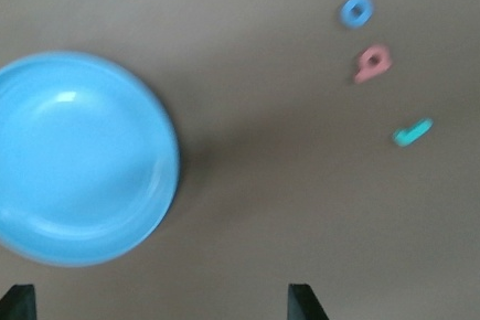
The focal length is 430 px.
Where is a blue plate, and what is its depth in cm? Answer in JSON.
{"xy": [67, 151], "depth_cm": 39.6}
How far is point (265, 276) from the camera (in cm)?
44.2
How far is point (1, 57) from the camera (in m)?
0.38
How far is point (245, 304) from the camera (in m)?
0.45
